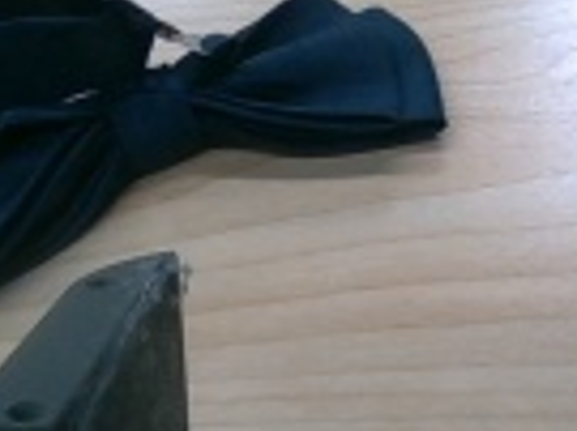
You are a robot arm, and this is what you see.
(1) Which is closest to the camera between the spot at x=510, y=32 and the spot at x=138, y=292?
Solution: spot at x=138, y=292
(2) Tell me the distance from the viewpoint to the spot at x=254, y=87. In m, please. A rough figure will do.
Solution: 0.19
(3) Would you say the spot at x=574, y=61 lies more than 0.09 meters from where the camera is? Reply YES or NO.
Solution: YES
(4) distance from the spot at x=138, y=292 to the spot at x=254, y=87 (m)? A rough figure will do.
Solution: 0.10
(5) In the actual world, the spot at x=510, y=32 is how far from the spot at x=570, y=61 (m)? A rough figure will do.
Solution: 0.02
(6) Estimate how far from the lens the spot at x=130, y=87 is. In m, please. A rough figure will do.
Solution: 0.19
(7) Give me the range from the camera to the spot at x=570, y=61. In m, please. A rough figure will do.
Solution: 0.20
